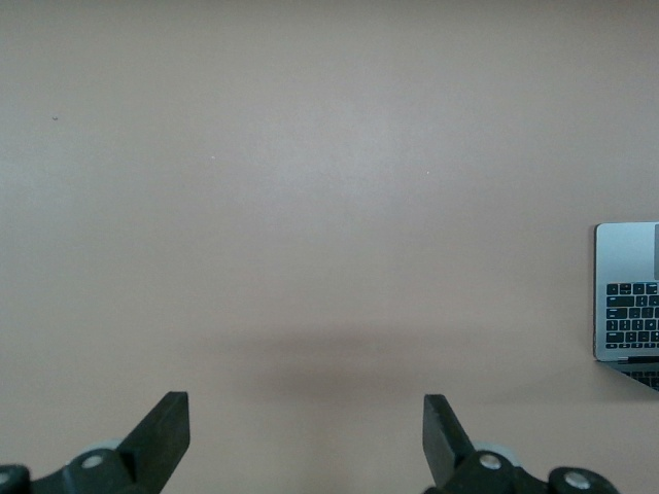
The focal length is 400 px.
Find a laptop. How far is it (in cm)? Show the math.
Position in the image: (625, 342)
Opposite edges: (626, 222), (626, 375)
Span in pixels = 375 - 222 = 153 px
True span ≈ 23.0 cm
Depth = focal length · true span / span in pixels = 400 · 23.0 / 153 = 60.1 cm
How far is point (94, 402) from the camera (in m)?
0.64
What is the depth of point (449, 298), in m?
0.61
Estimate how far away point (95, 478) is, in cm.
9.7
